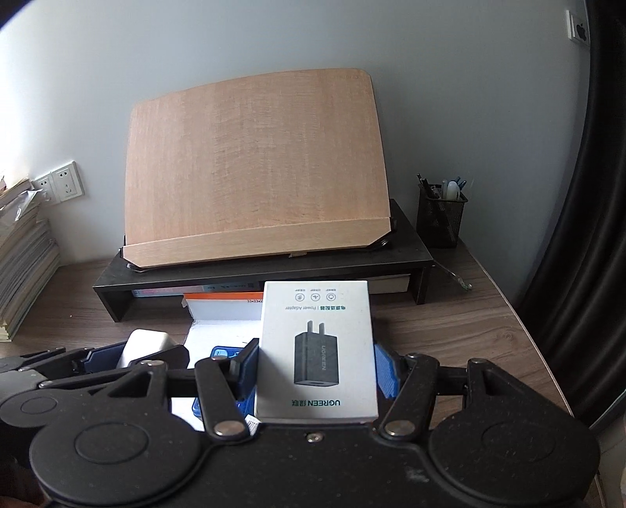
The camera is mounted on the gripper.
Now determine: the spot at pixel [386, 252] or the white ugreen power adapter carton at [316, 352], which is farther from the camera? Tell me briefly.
Farther: the spot at pixel [386, 252]
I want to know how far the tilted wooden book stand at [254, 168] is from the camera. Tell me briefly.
It's about 36.7 centimetres away.
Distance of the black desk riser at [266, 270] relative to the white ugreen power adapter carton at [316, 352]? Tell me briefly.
About 23.7 centimetres apart.
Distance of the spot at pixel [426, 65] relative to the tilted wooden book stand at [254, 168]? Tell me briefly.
Looks like 34.0 centimetres.
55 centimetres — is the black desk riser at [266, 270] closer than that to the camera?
yes
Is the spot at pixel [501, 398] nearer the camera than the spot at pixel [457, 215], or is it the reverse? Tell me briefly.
The spot at pixel [501, 398] is in front.
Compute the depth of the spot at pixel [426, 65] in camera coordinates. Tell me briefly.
37.2 centimetres from the camera.
